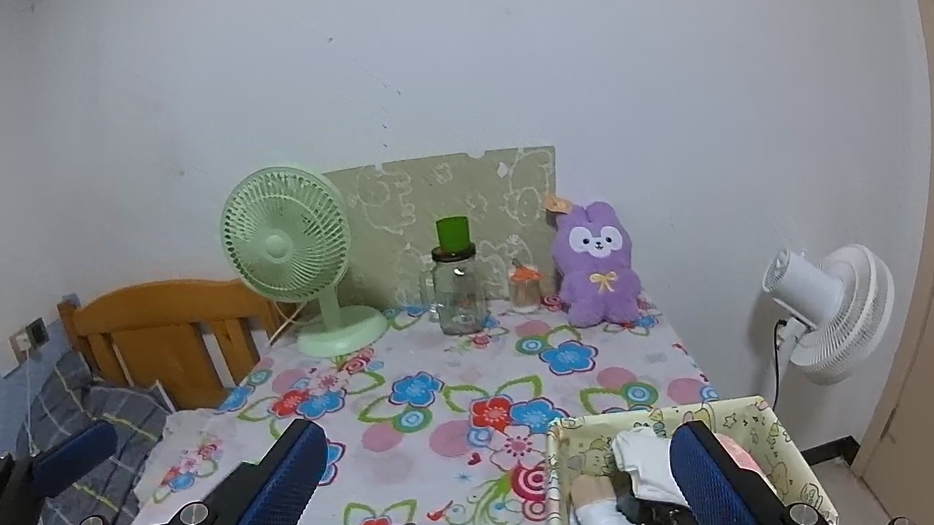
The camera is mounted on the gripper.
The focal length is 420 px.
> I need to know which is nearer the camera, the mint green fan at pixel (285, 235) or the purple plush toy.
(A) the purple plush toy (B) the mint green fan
(B)
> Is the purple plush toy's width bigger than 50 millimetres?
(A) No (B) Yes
(B)
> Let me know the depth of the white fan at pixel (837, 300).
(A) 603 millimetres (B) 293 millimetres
(A)
